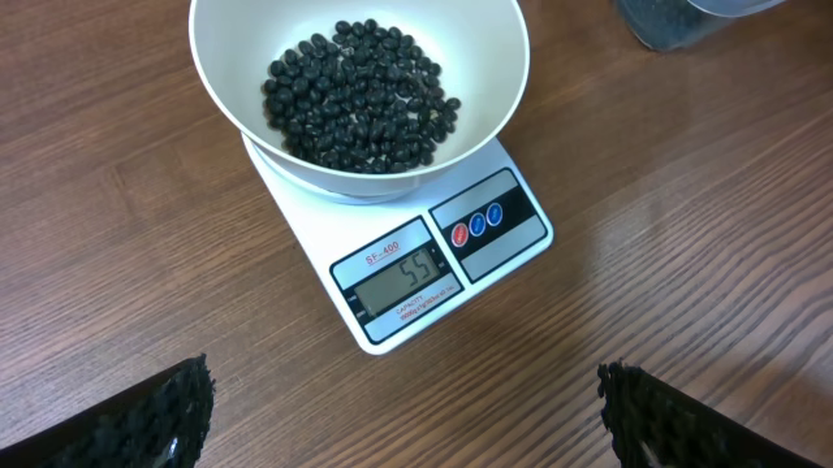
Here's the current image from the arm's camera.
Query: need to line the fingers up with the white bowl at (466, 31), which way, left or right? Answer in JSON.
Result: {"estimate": "right"}
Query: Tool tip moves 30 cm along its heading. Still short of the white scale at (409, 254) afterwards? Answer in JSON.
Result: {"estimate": false}
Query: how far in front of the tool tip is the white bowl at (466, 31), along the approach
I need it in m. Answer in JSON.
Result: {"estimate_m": 0.222}
